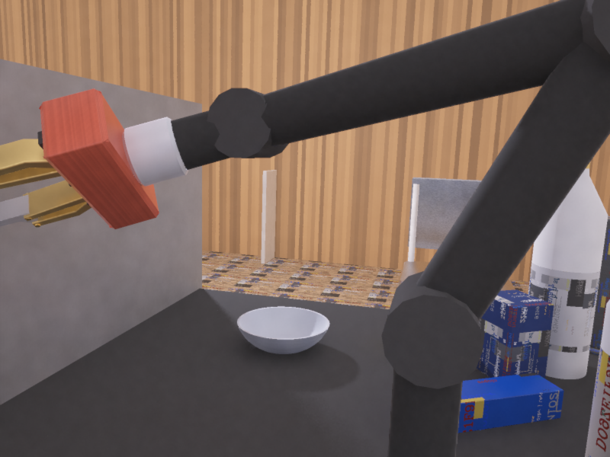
distance between the bowl located at (x=284, y=328) and the bottle located at (x=570, y=276) (cm): 44
nearer to lens (the bowl located at (x=284, y=328) / the box located at (x=515, y=335)): box
the surface at (x=270, y=126) depth estimate (cm): 41
depth to the surface at (x=102, y=370) (cm): 66
lens-to-bottle located at (x=570, y=276) distance (cm): 66
nearer to lens (the surface at (x=560, y=445) / the surface at (x=522, y=364)): surface at (x=560, y=445)
the surface at (x=459, y=398) distance to camera (cm): 33
